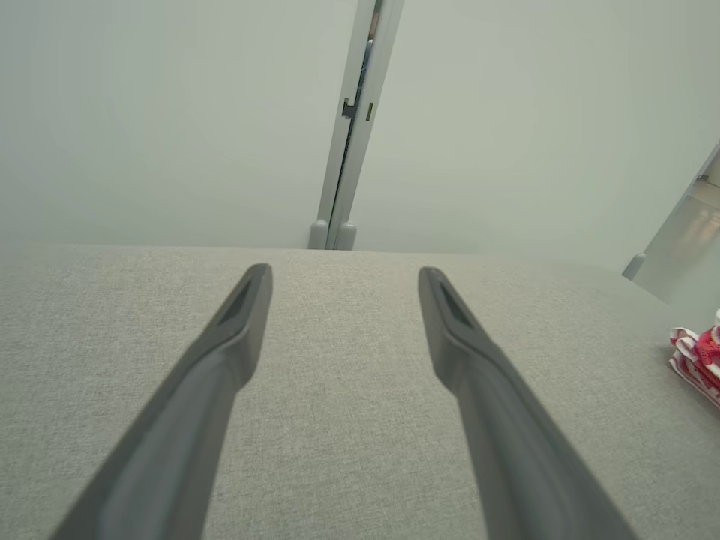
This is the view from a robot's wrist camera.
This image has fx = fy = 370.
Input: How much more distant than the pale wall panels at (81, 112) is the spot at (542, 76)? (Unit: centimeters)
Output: About 22.2cm.
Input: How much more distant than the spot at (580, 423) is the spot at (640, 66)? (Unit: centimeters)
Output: About 51.4cm.
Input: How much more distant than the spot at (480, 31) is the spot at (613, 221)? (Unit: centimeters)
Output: About 42.7cm.
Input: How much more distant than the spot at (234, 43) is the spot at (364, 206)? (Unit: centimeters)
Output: About 26.5cm.
